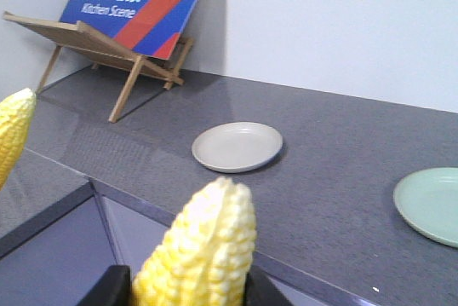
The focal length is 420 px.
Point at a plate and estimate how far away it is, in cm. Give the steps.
Location: (235, 147)
Opposite edges: (192, 147), (281, 147)
Size in the image = 281 - 192 = 89 px
True size ~ 19.7 cm
Depth = focal length * true size / size in the image = 420 * 19.7 / 89 = 93.0 cm
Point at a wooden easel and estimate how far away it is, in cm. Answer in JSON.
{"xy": [78, 37], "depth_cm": 113.9}
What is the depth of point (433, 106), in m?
0.982
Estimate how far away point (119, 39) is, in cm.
123.8
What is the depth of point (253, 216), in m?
0.118
